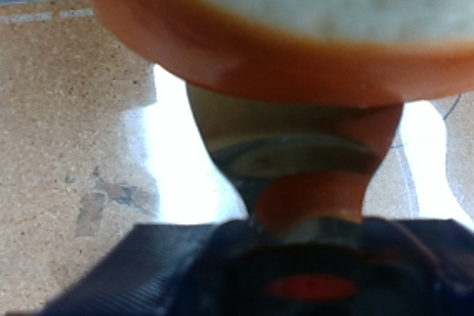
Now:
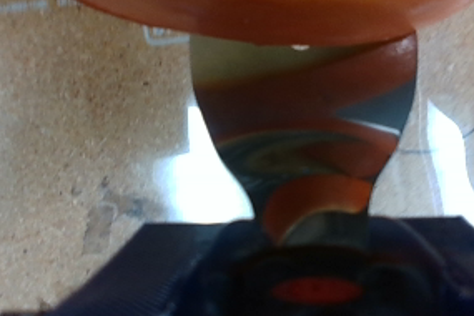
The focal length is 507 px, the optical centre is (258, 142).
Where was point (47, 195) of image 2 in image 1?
[43, 182]
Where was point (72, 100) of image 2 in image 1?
[66, 96]
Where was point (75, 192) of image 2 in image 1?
[69, 180]
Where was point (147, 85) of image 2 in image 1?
[136, 84]
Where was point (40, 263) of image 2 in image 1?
[36, 244]
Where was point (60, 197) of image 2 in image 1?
[55, 184]
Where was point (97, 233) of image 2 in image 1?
[89, 218]
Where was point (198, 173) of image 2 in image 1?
[183, 164]
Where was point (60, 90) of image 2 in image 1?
[55, 87]
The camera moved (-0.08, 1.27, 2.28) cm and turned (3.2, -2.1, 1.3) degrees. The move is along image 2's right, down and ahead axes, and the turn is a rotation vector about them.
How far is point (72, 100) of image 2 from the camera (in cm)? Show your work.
In image 1: (66, 96)
Lens distortion: small
Corrected for the turn = (66, 96) rotated by (-3.2, 2.1, -1.3) degrees = (87, 129)
Shift in y = 129 − 100 = 29 px
Pixels from centre = 129 − 142 = -13 px
Depth = (focal length × move down − pixels from centre × move ahead) / shift = (507 × 1.27 − (-13) × 2.28) / 29 = (643.89 − (-29.64)) / 29 = 673.53 / 29 = 23.2 cm
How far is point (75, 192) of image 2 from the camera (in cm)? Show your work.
In image 1: (69, 180)
Lens distortion: small
Corrected for the turn = (69, 180) rotated by (-3.2, 2.1, -1.3) degrees = (90, 212)
Shift in y = 212 − 192 = 20 px
Pixels from centre = 212 − 142 = 70 px
Depth = (focal length × move down − pixels from centre × move ahead) / shift = (507 × 1.27 − 70 × 2.28) / 20 = (643.89 − 159.6) / 20 = 484.29 / 20 = 24.2 cm
